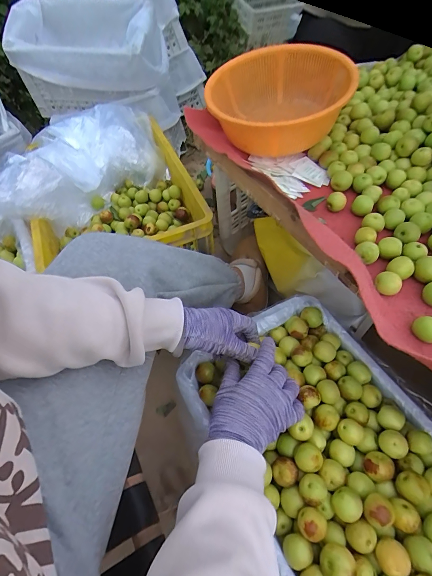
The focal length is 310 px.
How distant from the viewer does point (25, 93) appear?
153.3 centimetres

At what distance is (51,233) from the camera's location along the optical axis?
74.6 centimetres

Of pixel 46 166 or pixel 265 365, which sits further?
pixel 46 166

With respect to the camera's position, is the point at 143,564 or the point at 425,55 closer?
the point at 143,564

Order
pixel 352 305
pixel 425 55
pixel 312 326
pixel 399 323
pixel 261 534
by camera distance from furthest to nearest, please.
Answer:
pixel 425 55, pixel 352 305, pixel 312 326, pixel 399 323, pixel 261 534

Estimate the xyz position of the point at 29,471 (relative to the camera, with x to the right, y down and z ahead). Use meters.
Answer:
(-0.135, 0.133, 0.224)

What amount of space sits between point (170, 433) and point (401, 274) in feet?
1.76

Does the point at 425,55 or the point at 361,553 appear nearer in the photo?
the point at 361,553

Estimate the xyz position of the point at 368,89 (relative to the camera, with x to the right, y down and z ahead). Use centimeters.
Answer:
(33.1, -43.2, 67.2)

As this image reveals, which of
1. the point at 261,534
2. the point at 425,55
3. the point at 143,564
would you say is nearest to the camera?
the point at 261,534

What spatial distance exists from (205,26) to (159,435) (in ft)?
5.85

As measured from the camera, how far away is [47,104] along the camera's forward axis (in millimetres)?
1094

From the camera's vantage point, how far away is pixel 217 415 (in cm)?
37.0

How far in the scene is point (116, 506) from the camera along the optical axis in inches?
13.79

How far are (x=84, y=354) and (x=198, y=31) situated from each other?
69.26 inches

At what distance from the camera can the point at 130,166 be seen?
2.561 feet

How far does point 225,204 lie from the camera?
853 millimetres

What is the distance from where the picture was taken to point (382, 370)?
48.6cm

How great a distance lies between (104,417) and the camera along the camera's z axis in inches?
14.69

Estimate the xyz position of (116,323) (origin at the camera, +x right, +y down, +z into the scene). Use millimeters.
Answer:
(-114, 41, 354)

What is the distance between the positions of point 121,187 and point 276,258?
1.541 feet

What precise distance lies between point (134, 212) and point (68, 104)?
2.100ft

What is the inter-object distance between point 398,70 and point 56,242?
2.920 ft
